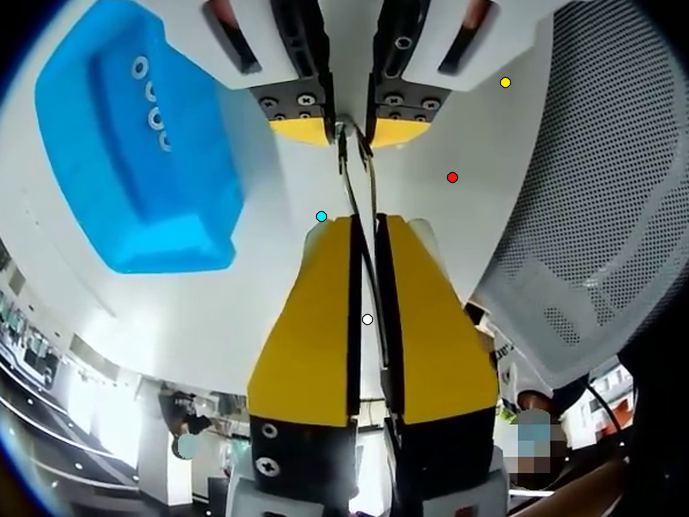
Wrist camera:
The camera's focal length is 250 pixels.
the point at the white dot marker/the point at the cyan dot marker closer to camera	point at the cyan dot marker
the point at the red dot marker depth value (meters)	0.147
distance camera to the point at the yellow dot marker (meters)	0.094
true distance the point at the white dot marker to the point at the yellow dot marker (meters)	0.263
